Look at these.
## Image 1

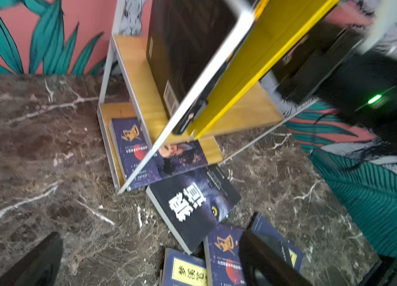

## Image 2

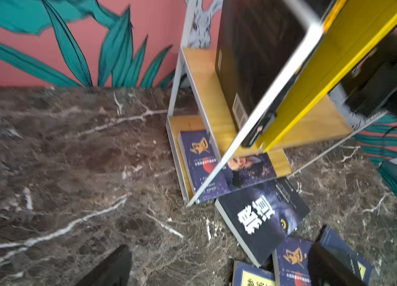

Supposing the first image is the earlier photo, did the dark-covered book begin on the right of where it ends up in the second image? No.
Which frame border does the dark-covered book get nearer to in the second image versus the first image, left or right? Right.
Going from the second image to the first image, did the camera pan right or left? Right.
